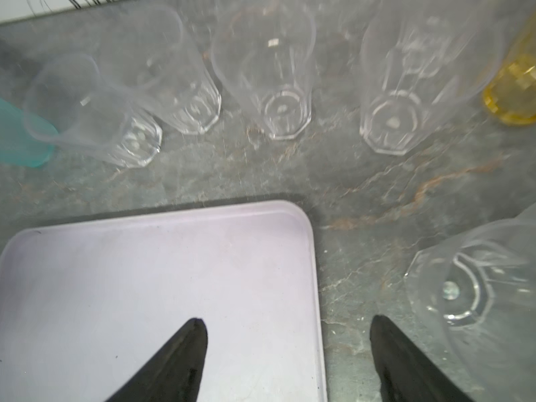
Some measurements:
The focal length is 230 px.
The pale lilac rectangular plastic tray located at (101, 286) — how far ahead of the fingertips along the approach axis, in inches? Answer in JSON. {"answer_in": 4.9}
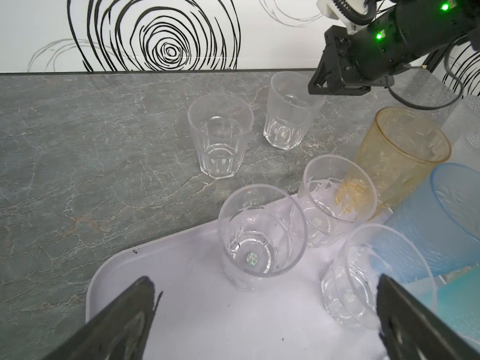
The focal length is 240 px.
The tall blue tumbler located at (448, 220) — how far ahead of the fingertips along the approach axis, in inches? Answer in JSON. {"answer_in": 3.6}
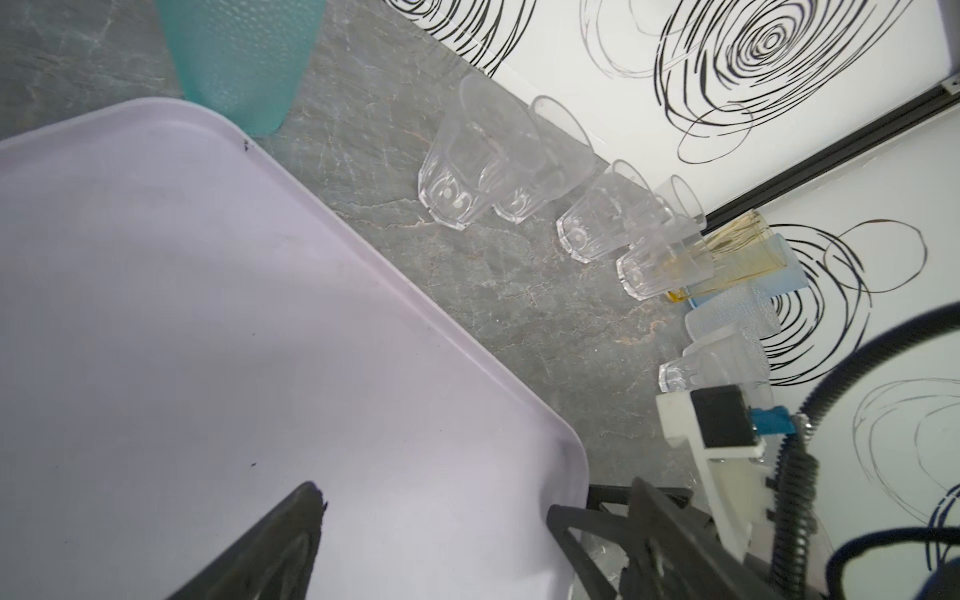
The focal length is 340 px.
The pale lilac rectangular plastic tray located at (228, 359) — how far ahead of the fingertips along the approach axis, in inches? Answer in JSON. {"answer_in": 3.4}
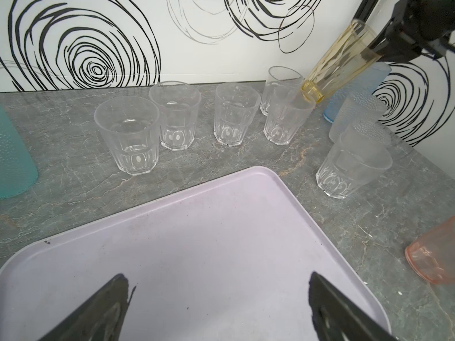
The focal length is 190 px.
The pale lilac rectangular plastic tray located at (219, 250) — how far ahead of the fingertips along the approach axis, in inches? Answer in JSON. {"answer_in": 5.1}
